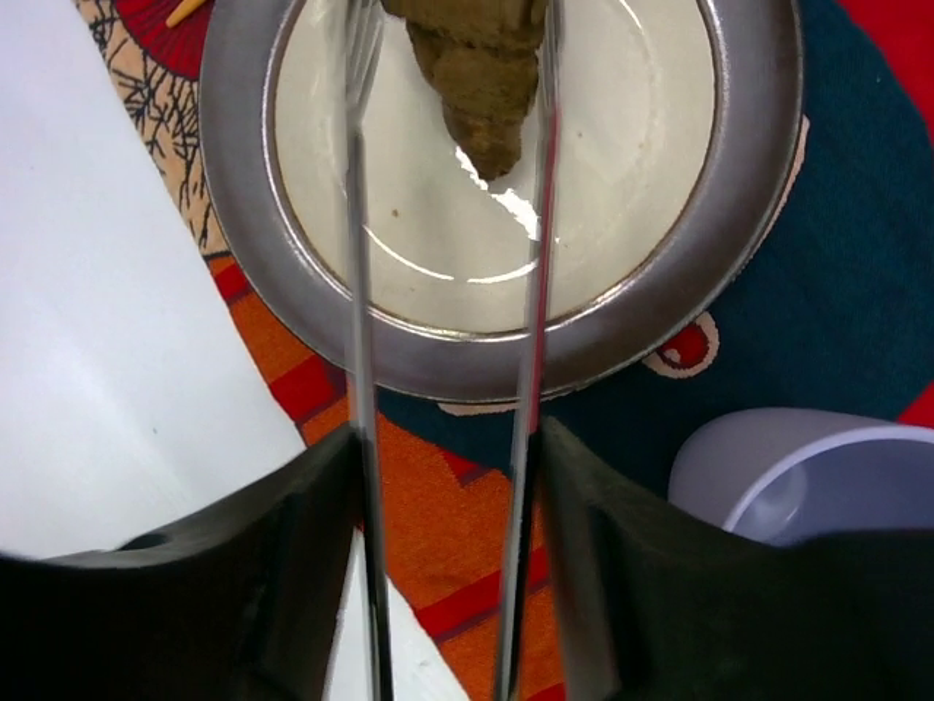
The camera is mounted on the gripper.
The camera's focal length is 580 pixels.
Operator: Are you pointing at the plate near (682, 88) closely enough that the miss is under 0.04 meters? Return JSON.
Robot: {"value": false}
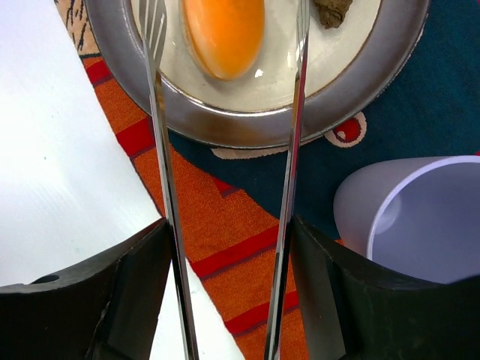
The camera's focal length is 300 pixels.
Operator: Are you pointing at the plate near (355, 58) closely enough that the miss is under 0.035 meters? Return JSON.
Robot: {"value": false}
